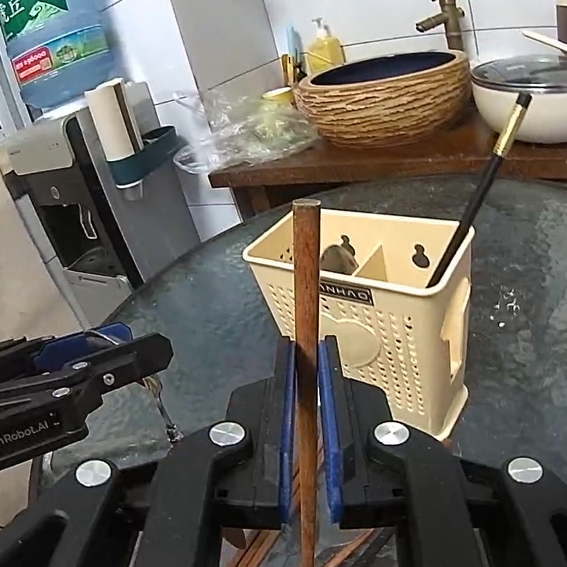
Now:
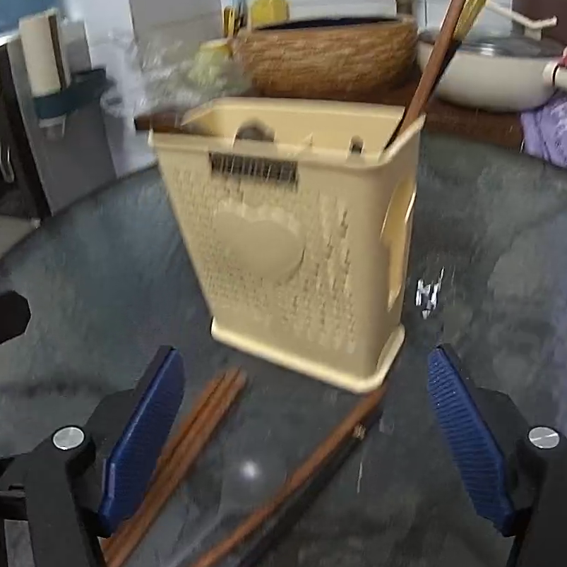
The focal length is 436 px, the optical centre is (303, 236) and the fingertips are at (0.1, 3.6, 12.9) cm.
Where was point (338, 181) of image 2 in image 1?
[405, 301]
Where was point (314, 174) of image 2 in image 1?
[385, 296]
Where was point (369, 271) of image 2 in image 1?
[433, 360]
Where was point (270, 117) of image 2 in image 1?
[344, 225]
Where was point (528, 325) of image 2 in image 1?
out of view
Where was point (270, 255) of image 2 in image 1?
[353, 348]
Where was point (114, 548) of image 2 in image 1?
out of view
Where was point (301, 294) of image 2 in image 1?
[379, 372]
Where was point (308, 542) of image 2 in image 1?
[388, 566]
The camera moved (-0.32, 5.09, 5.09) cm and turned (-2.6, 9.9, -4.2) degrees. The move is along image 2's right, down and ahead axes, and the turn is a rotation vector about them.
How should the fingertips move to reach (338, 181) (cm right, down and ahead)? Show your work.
In image 1: (405, 301)
Lens distortion: small
Corrected for the turn = (405, 301) rotated by (2.6, -9.9, 4.2) degrees = (323, 284)
Parallax in y = 284 - 181 = 103 px
Pixels from centre = 284 - 236 = 48 px
Depth = (focal length * move down - pixels from centre * move ahead) / parallax = (436 * 5.09 - 48 * 5.09) / 103 = (2219.24 - 244.32) / 103 = 1974.92 / 103 = 19.2 cm
Right of the camera = (x - centre x) * depth / focal length = (338 - 303) * 19.2 / 436 = 1.5 cm
Down from the camera = (y - centre y) * depth / focal length = (181 - 236) * 19.2 / 436 = -2.4 cm
From the fingertips = (right, down, depth) - fingertips = (1.5, -2.4, 19.2) - (0.1, 3.6, 12.9) = (1.4, -6.0, 6.3) cm
Between the fingers? no
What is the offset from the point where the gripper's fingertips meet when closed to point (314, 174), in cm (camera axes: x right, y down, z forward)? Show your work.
In image 1: (385, 296)
Lens distortion: small
Corrected for the turn = (385, 296) rotated by (2.6, -9.9, 4.2) degrees = (305, 278)
Parallax in y = 278 - 174 = 104 px
Pixels from centre = 278 - 236 = 42 px
Depth = (focal length * move down - pixels from centre * move ahead) / parallax = (436 * 5.09 - 42 * 5.09) / 104 = (2219.24 - 213.78) / 104 = 2005.46 / 104 = 19.3 cm
Right of the camera = (x - centre x) * depth / focal length = (314 - 303) * 19.3 / 436 = 0.5 cm
Down from the camera = (y - centre y) * depth / focal length = (174 - 236) * 19.3 / 436 = -2.7 cm
From the fingertips = (right, down, depth) - fingertips = (0.5, -2.7, 19.3) - (0.1, 3.6, 12.9) = (0.4, -6.3, 6.4) cm
Between the fingers? no
